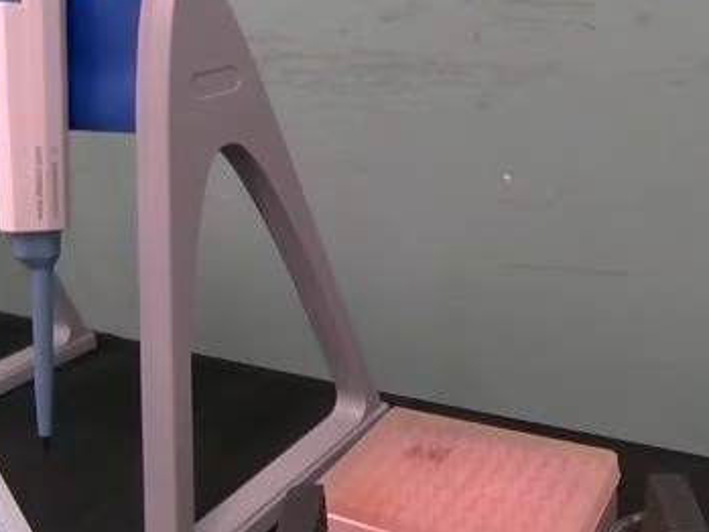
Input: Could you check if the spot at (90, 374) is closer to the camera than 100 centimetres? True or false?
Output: true
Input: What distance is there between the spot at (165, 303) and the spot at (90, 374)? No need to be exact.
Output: 29 centimetres
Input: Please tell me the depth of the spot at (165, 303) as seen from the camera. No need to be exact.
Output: 35 centimetres
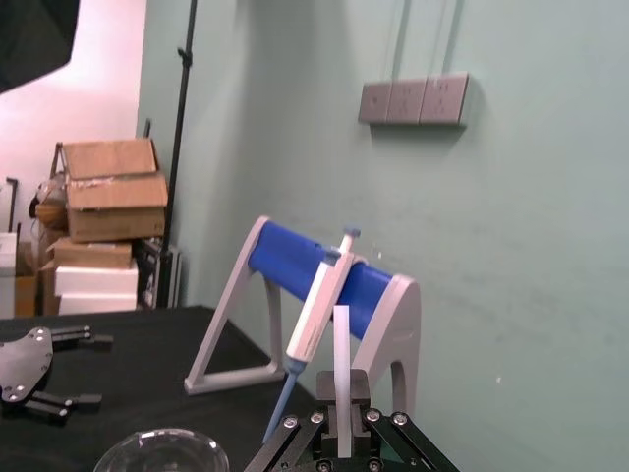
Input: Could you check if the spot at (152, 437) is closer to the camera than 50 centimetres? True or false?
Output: true
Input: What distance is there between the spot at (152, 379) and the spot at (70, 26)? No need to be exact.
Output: 108 centimetres
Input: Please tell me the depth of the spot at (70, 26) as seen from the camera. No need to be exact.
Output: 110 centimetres
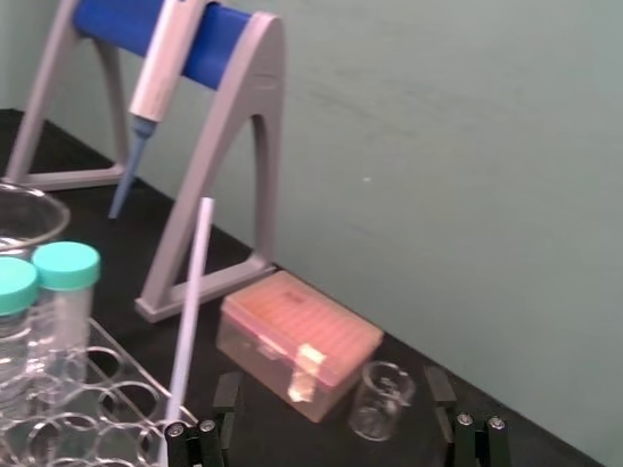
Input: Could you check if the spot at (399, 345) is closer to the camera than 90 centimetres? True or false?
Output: true
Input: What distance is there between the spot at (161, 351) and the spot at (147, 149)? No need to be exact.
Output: 79 centimetres
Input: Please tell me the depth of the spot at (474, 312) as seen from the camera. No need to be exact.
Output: 72 centimetres
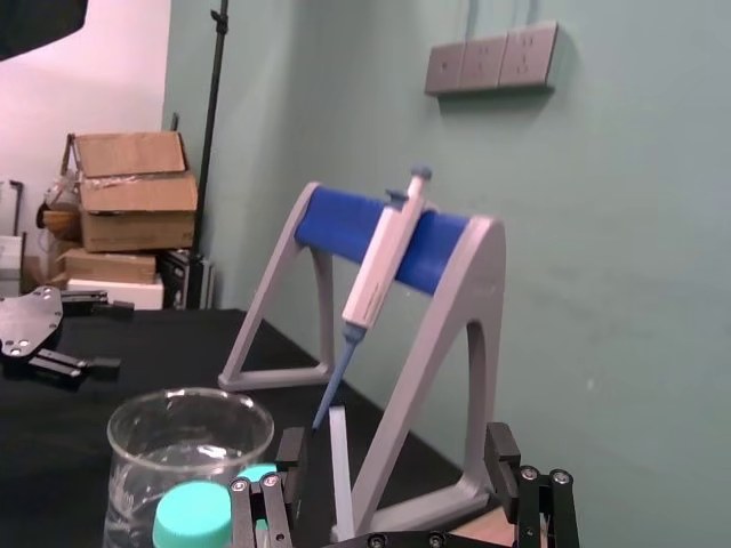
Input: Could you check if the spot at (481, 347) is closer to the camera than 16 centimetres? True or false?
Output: false
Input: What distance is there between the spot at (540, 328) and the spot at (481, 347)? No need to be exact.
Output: 39 centimetres
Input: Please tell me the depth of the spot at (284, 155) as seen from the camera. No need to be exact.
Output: 137 centimetres
